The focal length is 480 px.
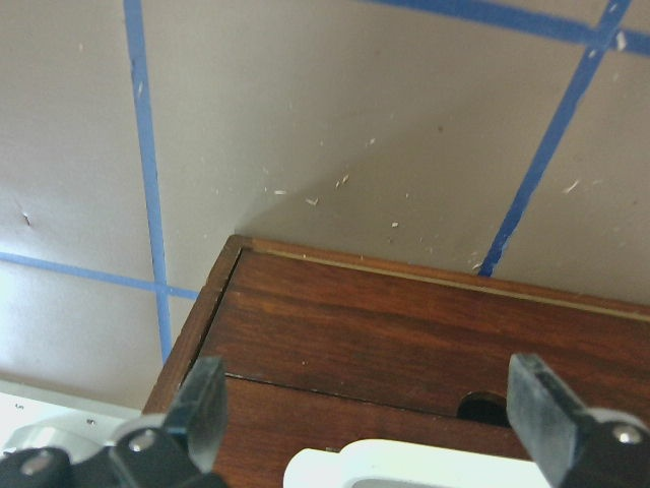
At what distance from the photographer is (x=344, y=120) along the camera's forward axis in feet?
0.900

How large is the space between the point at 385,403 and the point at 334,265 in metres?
0.106

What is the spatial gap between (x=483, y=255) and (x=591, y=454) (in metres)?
0.241

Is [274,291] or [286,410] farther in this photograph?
[274,291]

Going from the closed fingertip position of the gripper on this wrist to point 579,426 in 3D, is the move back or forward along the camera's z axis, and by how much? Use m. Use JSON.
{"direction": "back", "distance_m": 0.055}

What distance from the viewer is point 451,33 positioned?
0.238 metres

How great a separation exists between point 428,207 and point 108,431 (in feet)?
1.413

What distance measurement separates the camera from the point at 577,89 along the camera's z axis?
247 millimetres

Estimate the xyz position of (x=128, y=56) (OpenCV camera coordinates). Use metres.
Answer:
(-0.116, -0.105, 0.268)

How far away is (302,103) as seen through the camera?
0.889 feet

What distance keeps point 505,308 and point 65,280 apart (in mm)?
342

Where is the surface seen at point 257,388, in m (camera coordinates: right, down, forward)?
(-0.038, 0.073, 0.238)

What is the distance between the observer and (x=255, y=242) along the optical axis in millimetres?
327

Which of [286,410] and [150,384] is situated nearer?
[286,410]

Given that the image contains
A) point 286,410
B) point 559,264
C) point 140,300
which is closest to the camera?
point 286,410

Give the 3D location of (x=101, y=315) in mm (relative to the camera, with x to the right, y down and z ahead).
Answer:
(-201, 63, 412)

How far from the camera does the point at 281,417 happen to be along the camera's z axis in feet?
0.749

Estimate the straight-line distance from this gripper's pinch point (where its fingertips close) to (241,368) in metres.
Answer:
0.109

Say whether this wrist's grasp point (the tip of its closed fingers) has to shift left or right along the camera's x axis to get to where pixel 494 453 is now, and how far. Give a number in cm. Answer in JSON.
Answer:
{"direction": "right", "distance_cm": 6.5}

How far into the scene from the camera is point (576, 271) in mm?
320

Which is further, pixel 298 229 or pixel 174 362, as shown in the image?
pixel 298 229

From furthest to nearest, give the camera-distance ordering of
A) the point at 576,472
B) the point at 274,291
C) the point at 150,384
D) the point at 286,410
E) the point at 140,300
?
the point at 150,384 > the point at 140,300 > the point at 274,291 > the point at 286,410 > the point at 576,472

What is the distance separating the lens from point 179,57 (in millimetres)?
264

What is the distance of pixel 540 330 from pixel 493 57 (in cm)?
17.0

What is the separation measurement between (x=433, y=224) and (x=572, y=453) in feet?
0.726

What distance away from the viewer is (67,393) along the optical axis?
1.628ft

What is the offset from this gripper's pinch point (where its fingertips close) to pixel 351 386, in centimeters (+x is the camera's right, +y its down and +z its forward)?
(-0.2, 3.5, 8.6)
